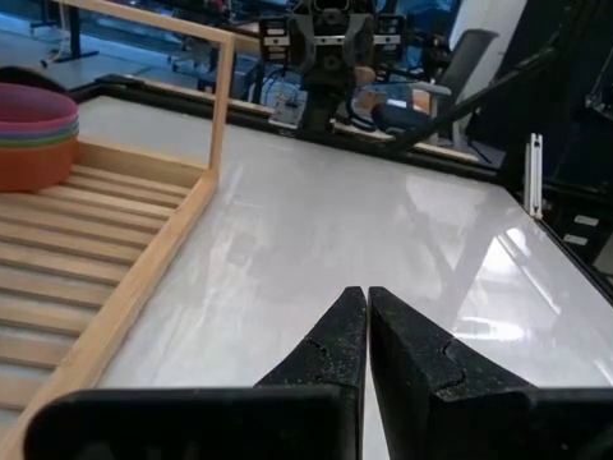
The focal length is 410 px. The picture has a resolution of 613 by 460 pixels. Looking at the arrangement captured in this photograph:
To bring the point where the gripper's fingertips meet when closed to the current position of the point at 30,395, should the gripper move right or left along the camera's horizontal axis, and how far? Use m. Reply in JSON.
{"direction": "left", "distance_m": 0.157}

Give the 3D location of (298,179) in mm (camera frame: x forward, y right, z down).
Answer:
(557, -10, -67)

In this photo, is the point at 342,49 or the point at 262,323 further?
the point at 342,49

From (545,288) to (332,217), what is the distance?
0.817 feet

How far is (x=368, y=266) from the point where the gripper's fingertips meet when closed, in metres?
0.299

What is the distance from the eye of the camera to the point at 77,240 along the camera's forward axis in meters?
0.334

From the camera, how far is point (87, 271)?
305mm

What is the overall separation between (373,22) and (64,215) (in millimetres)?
402

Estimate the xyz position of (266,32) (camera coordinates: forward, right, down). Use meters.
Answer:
(0.533, -0.051, -0.253)

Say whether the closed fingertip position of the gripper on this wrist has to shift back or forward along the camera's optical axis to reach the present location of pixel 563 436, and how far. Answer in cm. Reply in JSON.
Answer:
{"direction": "back", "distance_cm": 7.4}

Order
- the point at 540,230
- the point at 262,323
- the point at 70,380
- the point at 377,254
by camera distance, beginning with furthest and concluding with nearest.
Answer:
the point at 540,230
the point at 377,254
the point at 262,323
the point at 70,380

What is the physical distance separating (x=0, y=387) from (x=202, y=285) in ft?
0.456

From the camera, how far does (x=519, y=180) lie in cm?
72.5

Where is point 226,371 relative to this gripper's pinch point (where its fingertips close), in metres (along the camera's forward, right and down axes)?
(0.152, -0.066, 0.068)

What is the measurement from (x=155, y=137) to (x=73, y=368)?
1.384 ft

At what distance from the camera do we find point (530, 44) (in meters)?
3.650

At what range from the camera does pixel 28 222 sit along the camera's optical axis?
346 millimetres

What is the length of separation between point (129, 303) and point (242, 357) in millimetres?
80

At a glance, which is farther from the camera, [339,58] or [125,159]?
[339,58]

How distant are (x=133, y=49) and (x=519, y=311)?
4590 mm

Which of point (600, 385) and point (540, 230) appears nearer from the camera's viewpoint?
point (600, 385)

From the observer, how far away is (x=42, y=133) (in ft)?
1.209

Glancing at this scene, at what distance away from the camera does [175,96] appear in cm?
75.0

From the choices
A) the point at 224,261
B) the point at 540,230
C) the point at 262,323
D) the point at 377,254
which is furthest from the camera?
the point at 540,230

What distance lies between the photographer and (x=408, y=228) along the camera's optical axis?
0.500 metres

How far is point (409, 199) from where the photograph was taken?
22.73 inches

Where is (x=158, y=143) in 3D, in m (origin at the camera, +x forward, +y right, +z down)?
(0.569, -0.198, -0.116)
